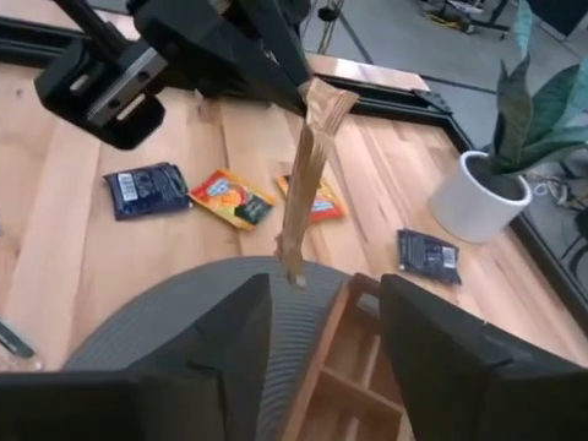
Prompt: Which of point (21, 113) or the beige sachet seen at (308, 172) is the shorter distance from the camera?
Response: the beige sachet seen at (308, 172)

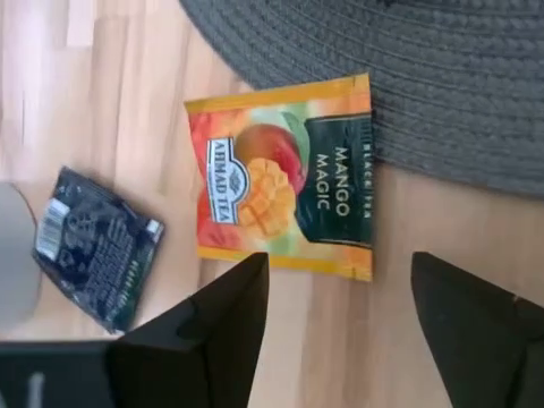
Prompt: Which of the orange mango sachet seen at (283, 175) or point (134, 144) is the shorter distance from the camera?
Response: the orange mango sachet seen at (283, 175)

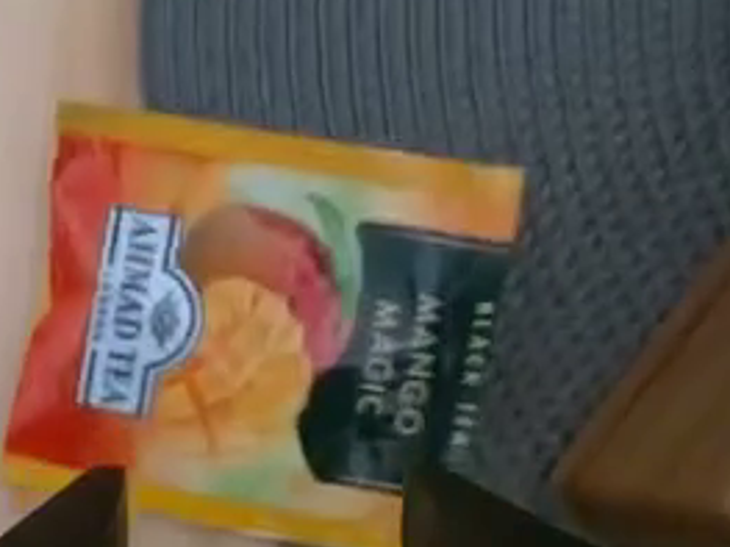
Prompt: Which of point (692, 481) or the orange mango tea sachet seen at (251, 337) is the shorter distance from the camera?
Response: point (692, 481)

